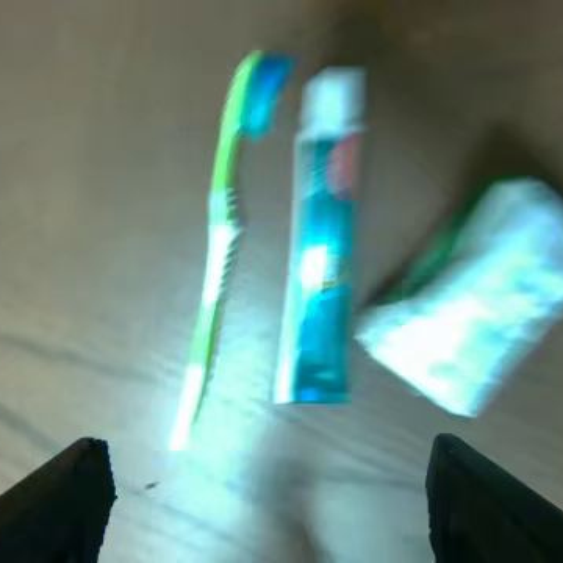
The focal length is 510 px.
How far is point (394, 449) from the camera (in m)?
0.241
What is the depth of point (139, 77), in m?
0.213
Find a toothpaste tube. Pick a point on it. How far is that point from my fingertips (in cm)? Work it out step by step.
Where the fingertips would meet: at (249, 462), depth ≈ 9.5 cm
Toothpaste tube: at (326, 147), depth ≈ 19.0 cm
Ahead = object depth - fingertip depth = 19.0 - 9.5 = 9.5 cm
Right of the fingertips ≈ 2.8 cm
Down from the fingertips ≈ -8.4 cm
Distance = √(ahead² + right² + down²) = √(9.5² + 2.8² + (-8.4)²) = 13.0 cm
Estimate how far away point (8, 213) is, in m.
0.238
